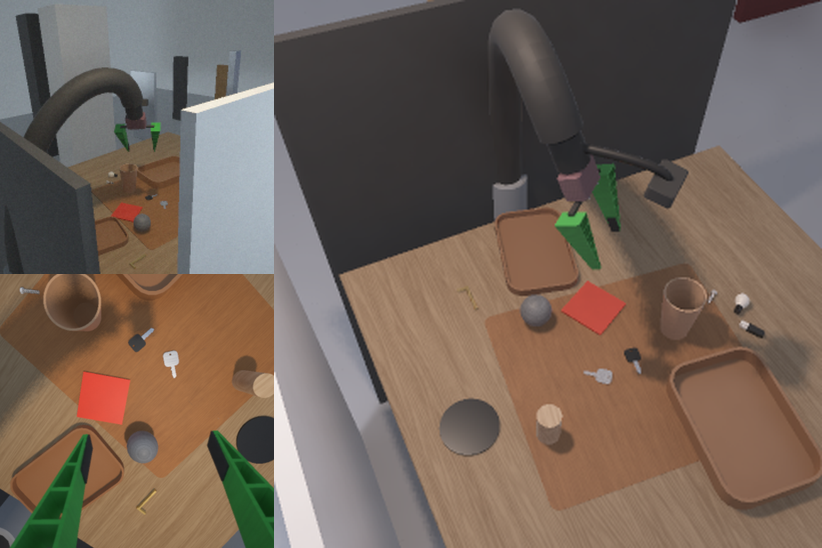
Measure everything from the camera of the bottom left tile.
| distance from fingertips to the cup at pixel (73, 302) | 28.7 centimeters. |
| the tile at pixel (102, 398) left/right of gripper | Left. |
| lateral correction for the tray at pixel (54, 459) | Left. |
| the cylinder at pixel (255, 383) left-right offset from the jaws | Right 19.2 centimeters. |
